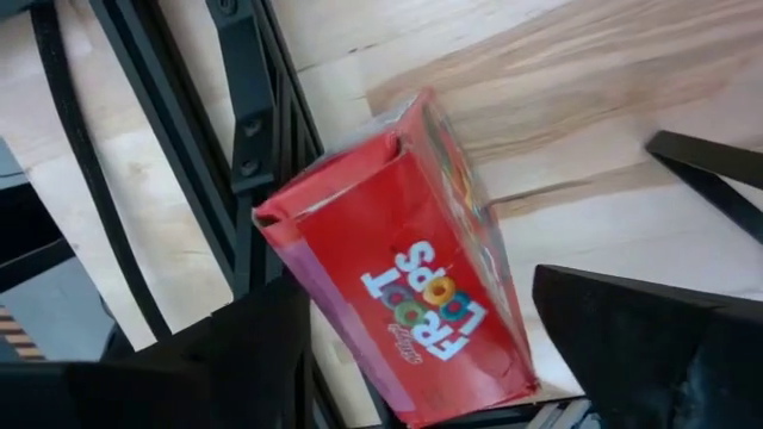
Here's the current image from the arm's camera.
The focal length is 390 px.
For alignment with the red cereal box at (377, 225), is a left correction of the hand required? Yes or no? Yes.
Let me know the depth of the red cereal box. 0.081 m, roughly.
